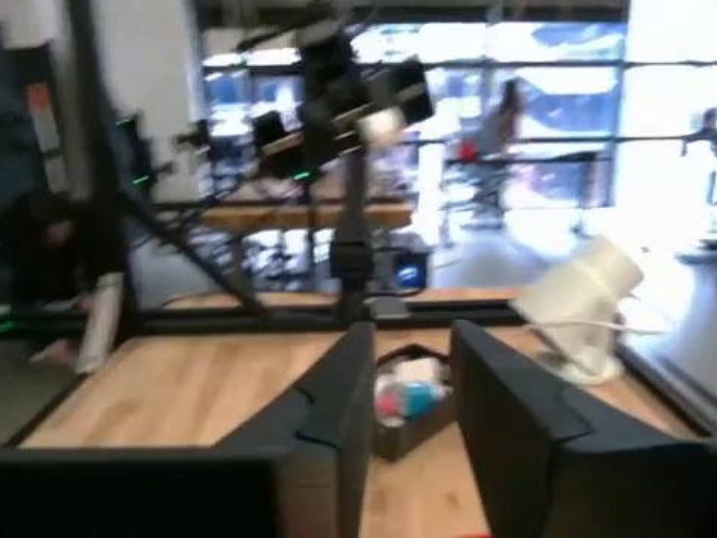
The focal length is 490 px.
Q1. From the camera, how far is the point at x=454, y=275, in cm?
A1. 339.9 cm

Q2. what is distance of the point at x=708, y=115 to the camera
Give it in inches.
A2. 138.6 in

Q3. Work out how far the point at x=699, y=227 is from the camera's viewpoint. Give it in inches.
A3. 144.7 in

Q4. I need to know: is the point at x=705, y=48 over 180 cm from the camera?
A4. yes

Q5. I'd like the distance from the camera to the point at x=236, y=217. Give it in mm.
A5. 1756 mm

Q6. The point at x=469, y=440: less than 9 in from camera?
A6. yes

